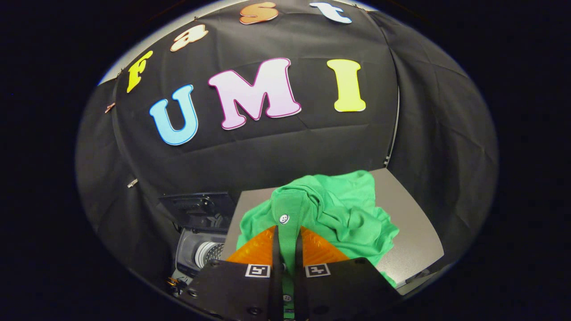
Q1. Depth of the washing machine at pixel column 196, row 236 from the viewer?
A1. 18.9 inches.

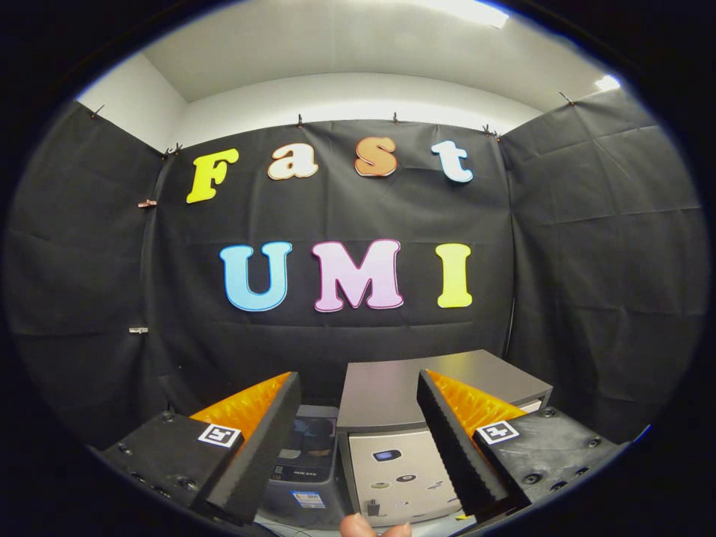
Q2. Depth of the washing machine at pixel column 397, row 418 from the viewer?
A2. 12.1 inches.

